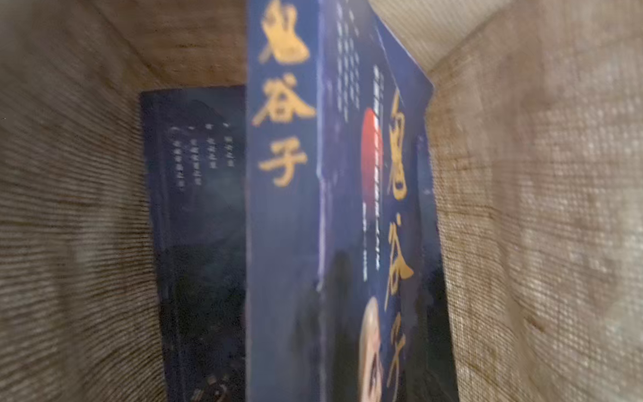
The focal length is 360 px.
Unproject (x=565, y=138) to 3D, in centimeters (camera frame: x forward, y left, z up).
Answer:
(11.1, -7.9, 1.9)

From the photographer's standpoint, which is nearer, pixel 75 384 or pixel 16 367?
pixel 16 367

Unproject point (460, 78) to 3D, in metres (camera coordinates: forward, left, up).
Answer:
(0.158, -0.063, 0.052)

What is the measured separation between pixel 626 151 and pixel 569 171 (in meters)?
0.019

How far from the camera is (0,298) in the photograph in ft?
0.309

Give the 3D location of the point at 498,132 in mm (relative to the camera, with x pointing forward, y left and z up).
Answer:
(142, -73, 26)

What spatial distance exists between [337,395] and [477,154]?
12.8 centimetres

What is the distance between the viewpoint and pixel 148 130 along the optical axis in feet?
0.557

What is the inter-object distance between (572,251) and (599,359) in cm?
3.1

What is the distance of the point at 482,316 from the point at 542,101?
0.320 ft

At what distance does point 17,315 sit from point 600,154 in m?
0.163

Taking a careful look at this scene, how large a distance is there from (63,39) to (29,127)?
0.028 meters

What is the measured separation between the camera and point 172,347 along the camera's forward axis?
0.551ft

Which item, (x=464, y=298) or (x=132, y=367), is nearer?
(x=132, y=367)

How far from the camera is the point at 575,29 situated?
101 millimetres

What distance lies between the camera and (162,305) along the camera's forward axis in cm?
16.8

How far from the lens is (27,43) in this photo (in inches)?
3.75

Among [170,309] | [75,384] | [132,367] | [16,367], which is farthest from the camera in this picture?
[170,309]

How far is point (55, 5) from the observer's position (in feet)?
0.343

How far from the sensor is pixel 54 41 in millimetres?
106

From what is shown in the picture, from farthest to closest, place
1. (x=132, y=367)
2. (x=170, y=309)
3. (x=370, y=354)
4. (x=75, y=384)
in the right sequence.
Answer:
(x=170, y=309) > (x=132, y=367) > (x=75, y=384) > (x=370, y=354)

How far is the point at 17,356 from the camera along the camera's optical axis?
9.8cm

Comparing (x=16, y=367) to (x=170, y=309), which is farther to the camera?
(x=170, y=309)
